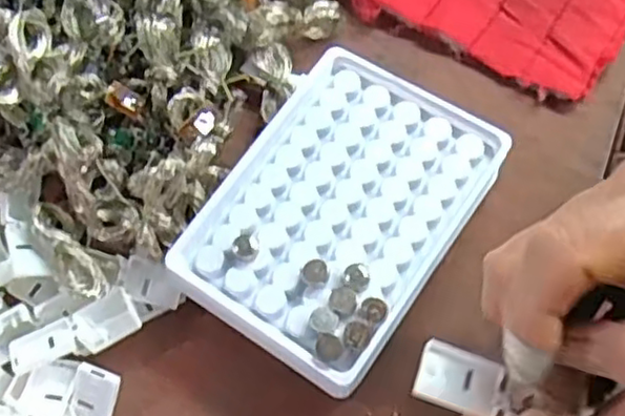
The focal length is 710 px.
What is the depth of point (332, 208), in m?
0.297
